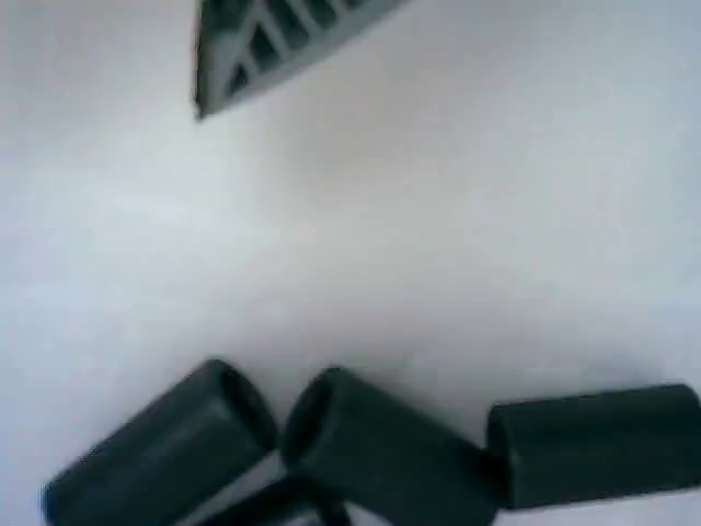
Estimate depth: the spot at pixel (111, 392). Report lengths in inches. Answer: 6.4 inches.
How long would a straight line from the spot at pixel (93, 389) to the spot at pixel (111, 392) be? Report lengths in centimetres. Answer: Close to 0.6 centimetres.
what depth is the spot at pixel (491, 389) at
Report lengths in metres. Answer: I'd estimate 0.161 metres.
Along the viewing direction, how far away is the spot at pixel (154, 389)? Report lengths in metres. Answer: Roughly 0.164 metres.
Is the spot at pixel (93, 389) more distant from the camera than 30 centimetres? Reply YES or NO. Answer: NO
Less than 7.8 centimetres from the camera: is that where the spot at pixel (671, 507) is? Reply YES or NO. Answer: NO
